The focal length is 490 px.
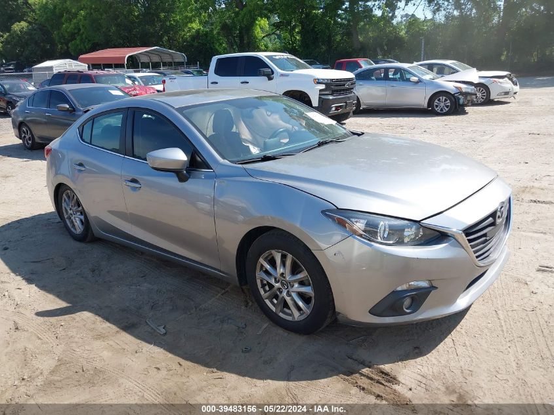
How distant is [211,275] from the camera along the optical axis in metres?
4.08

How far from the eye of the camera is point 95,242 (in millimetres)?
5663

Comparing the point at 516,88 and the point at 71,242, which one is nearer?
the point at 71,242

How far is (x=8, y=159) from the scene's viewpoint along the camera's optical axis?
11.4m

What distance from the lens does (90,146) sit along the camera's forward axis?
5.15m

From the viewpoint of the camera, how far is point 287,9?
4100cm

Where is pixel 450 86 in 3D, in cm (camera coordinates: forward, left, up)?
(1460, -514, 359)

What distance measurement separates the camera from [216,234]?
3.82 metres

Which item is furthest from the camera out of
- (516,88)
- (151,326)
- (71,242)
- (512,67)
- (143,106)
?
(512,67)

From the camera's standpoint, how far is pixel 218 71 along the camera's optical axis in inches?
588

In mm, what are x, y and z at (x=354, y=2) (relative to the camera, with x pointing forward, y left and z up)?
(39880, -6235, 16613)

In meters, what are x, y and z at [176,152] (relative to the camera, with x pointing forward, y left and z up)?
(3.84, 0.79, 0.43)

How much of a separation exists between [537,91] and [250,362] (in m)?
21.8

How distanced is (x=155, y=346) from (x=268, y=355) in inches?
33.5

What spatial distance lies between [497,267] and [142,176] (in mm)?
2975

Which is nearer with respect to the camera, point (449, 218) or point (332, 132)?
point (449, 218)

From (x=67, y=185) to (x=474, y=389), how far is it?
4550 mm

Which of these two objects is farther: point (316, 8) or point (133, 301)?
point (316, 8)

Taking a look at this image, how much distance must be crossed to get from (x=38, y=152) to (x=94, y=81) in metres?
4.78

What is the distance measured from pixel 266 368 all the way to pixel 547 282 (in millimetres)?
2469

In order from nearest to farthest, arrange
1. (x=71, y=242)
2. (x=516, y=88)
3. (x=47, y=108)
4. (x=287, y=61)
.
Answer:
(x=71, y=242), (x=47, y=108), (x=287, y=61), (x=516, y=88)

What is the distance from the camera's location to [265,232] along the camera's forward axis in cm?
354

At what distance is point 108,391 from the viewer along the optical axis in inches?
123
